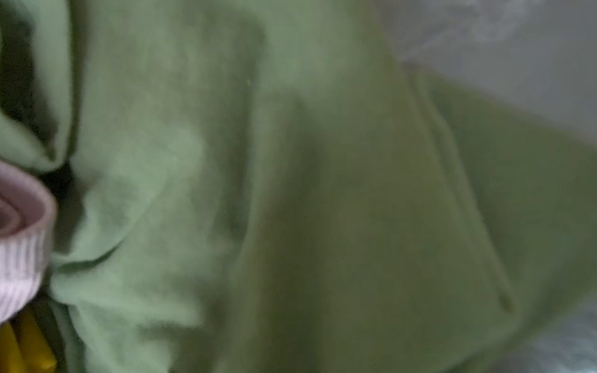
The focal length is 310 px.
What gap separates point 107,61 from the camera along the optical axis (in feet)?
0.255

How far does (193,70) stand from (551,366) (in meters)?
0.105

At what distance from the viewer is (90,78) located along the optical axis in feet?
0.255

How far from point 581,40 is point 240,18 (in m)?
0.072

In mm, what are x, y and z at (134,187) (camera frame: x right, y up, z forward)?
(-46, 0, 82)

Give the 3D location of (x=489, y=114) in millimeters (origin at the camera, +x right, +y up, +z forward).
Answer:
(43, 15, 84)

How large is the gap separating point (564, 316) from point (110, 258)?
0.382ft

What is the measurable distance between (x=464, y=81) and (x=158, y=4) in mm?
77

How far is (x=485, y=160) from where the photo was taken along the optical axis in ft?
0.272

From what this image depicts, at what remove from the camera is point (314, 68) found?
80 millimetres

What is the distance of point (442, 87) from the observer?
0.280 feet

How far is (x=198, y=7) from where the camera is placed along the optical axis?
0.077m

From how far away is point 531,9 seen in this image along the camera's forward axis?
83 mm

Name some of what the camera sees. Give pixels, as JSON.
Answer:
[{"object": "cloth", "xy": [279, 188]}]

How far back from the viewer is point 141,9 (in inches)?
3.03
